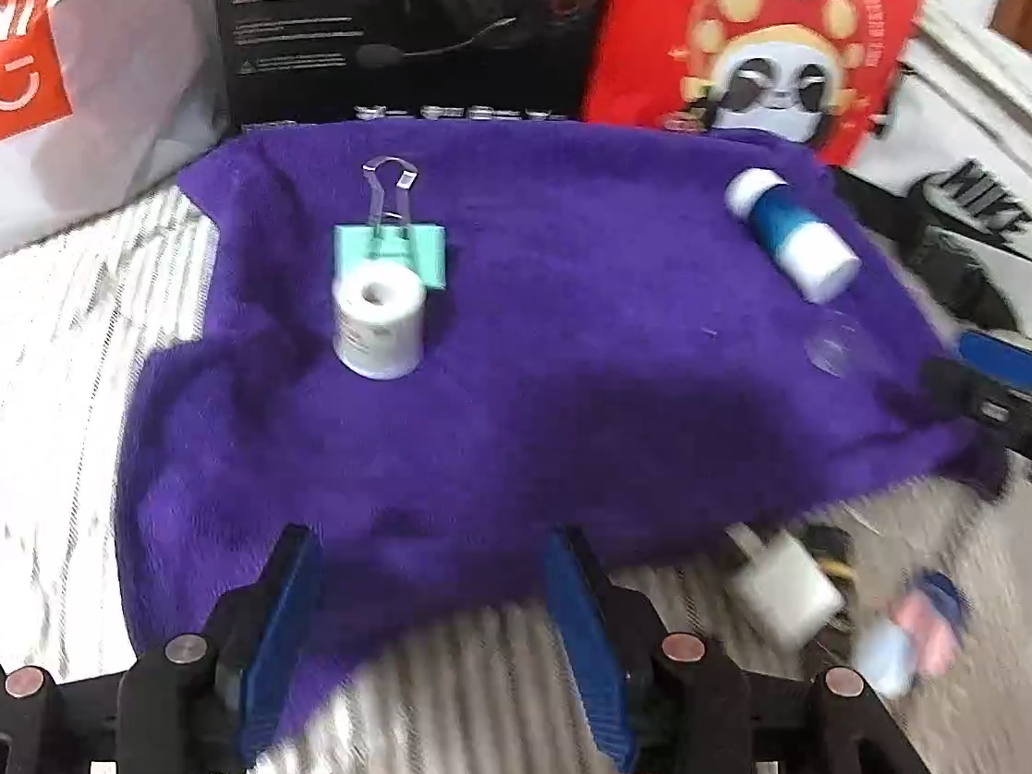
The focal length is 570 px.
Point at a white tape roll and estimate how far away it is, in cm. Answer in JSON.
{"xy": [378, 301], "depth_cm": 19.1}
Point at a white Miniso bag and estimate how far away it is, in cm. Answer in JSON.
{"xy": [44, 55], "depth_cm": 15.2}
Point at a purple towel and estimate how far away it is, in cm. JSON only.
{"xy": [619, 376], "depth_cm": 20.8}
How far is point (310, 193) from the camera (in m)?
0.243
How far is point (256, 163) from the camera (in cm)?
22.3
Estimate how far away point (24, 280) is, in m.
0.228
